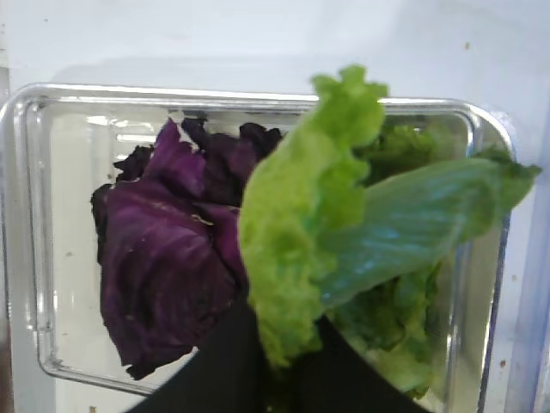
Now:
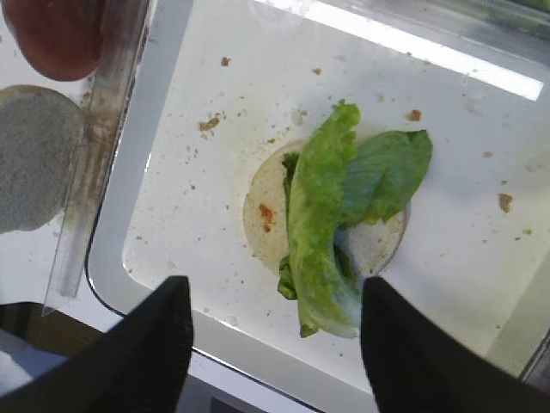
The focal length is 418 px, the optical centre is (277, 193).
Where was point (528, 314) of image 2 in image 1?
out of view
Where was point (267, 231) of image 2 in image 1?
out of view
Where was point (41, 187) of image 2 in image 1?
out of view
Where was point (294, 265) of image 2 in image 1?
out of view
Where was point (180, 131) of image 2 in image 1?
out of view
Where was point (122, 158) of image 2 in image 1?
out of view
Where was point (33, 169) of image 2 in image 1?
out of view
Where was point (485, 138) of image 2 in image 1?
out of view
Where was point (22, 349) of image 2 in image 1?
out of view
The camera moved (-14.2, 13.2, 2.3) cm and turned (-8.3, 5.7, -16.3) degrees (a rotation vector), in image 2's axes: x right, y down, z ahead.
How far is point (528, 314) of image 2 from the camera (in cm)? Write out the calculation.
Same point in image 1: out of view, so can't triangulate
Estimated depth: about 23.2 cm
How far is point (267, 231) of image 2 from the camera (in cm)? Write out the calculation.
Same point in image 1: out of view, so can't triangulate
Estimated depth: about 24.8 cm
